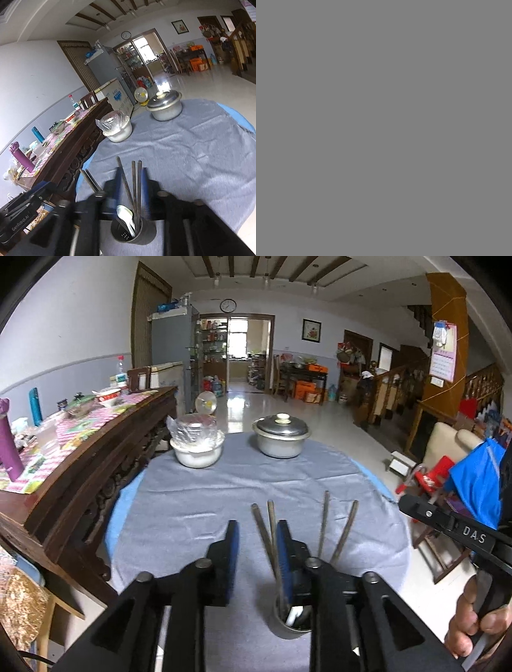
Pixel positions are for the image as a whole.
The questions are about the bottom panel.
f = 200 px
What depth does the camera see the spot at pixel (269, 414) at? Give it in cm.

Close to 316.4 cm.

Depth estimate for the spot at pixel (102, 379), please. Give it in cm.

I'd say 134.4 cm.

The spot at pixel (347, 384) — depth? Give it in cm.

Roughly 428.5 cm from the viewpoint.

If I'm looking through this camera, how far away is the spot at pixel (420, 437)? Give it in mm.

It's 1794 mm away.

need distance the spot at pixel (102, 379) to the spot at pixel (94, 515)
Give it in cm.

184.4 cm or so.

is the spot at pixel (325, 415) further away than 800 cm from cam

No.

